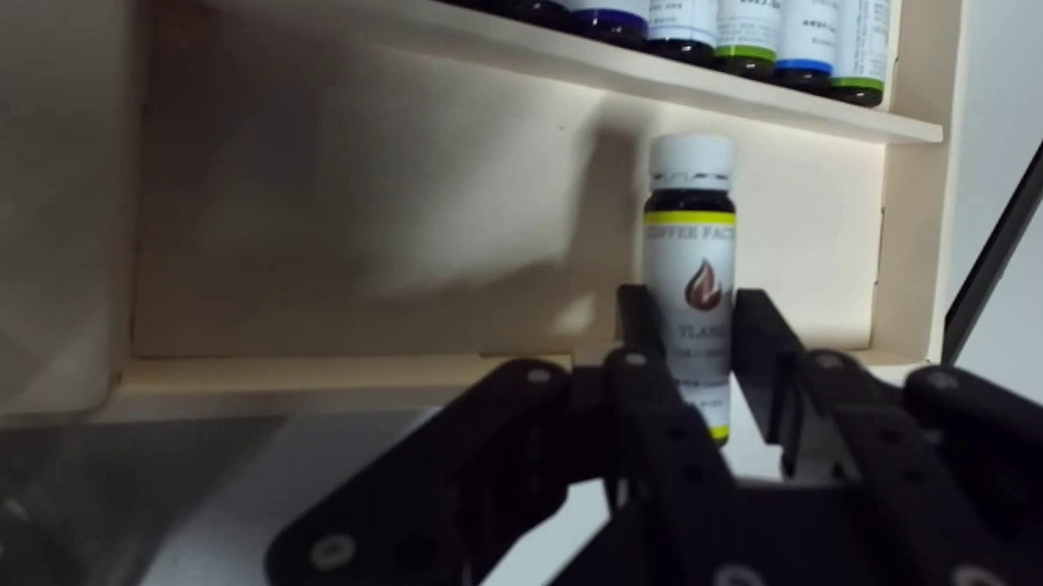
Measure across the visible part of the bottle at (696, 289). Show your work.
Real size ≈ 2.1 cm
Endpoints: (648, 288), (734, 290)
Size in the image = √((734 − 648)² + (290 − 288)²) = 86 px
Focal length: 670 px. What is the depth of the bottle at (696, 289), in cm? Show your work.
Depth = focal length × real size ÷ size in the image = 670 × 2.1 ÷ 86 = 16.4 cm
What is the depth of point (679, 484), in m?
0.086
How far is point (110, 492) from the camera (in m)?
0.151
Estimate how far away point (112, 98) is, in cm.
12.5
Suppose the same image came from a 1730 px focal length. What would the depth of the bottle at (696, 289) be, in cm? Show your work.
Depth = focal length × real size ÷ size in the image = 1730 × 2.1 ÷ 86 = 42.2 cm
